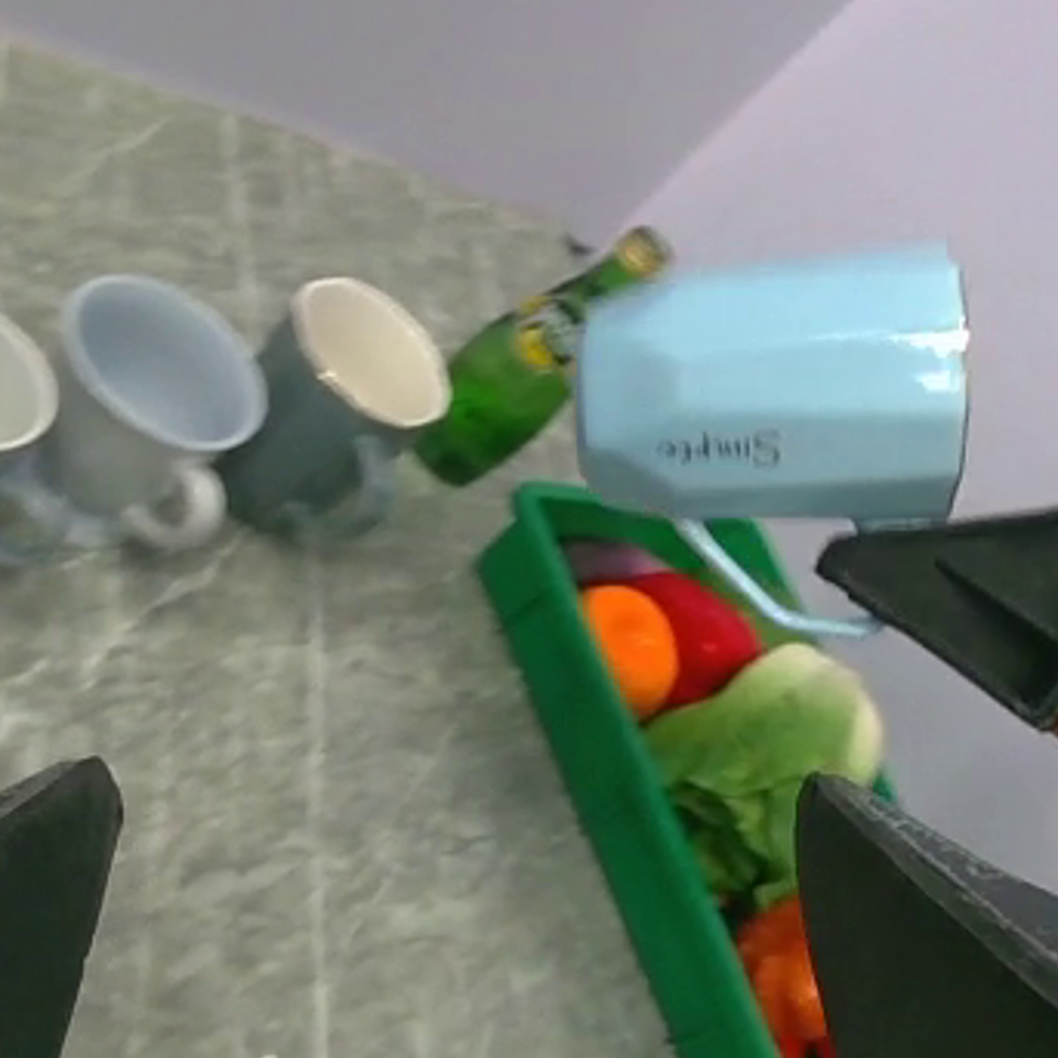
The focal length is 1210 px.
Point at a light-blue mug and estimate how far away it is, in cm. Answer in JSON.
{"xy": [788, 387], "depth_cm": 33.3}
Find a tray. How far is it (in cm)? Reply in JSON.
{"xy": [683, 948], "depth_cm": 61.2}
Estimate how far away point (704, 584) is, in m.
0.78
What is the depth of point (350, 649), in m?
0.61
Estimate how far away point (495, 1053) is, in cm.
54.6
